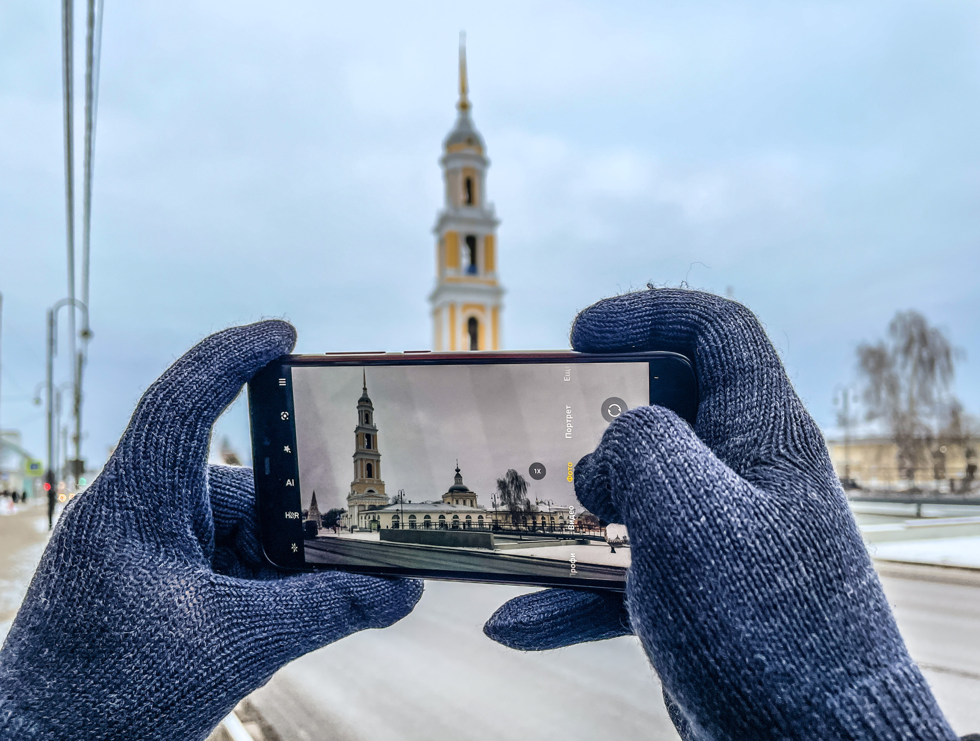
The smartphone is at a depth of 30.3 cm.
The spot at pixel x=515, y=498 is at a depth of 30.0 cm.
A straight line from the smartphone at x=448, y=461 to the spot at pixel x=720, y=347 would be 10.3 cm long.
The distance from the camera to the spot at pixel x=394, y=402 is 30.6 cm.
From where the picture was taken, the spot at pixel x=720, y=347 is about 27.1 cm away.
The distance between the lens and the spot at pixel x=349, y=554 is 30.8 cm.
